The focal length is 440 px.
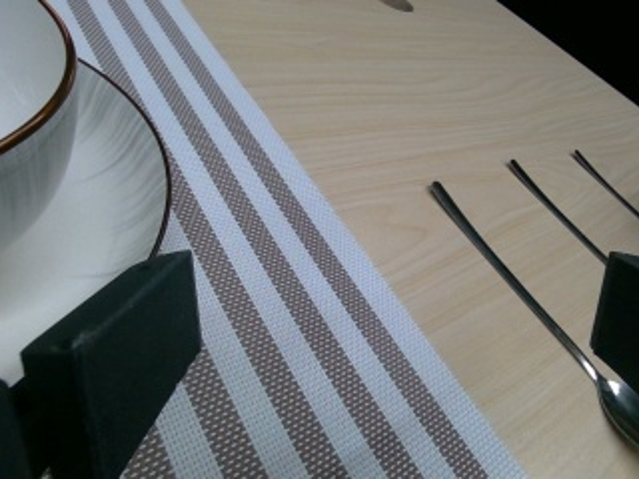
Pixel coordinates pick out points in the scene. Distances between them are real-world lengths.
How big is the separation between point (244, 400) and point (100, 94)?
12.7 centimetres

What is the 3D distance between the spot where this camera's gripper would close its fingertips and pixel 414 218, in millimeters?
127

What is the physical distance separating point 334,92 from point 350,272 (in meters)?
0.151

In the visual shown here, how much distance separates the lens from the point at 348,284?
0.623 feet

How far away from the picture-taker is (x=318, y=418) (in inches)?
5.86

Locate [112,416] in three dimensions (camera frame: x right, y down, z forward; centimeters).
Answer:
(-3.0, 2.6, 6.6)

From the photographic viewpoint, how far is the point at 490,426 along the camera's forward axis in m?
0.164

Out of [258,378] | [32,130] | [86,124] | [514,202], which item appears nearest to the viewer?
[32,130]

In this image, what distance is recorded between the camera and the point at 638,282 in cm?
7.7

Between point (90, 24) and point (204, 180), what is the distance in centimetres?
13.5

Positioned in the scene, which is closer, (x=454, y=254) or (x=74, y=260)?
(x=74, y=260)

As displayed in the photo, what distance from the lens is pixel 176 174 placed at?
0.204 m

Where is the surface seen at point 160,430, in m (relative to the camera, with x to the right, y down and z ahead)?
(-0.047, 0.057, 0.134)

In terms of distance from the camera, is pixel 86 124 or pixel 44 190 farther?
pixel 86 124

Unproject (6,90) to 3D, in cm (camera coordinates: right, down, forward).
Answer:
(-8.6, -4.1, 12.8)

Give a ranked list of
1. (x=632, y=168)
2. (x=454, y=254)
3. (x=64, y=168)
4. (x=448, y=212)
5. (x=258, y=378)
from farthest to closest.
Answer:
(x=632, y=168), (x=448, y=212), (x=454, y=254), (x=258, y=378), (x=64, y=168)

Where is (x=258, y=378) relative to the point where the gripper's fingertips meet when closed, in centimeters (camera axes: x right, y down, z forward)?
(-4.0, 4.0, 4.0)

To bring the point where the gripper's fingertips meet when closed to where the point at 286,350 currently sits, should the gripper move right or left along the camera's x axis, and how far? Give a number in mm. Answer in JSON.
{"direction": "left", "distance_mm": 32}

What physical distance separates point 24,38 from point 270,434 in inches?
5.36

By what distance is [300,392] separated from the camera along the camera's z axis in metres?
0.153

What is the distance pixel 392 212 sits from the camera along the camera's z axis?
23.0 centimetres

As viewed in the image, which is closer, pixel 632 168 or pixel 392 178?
pixel 392 178

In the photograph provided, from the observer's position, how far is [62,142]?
115 millimetres

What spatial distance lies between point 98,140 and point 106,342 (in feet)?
0.434

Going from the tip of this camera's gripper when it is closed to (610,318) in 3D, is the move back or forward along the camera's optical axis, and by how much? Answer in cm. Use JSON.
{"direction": "back", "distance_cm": 2.8}

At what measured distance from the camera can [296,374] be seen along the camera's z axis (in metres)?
0.157

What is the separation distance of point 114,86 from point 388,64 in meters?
0.237
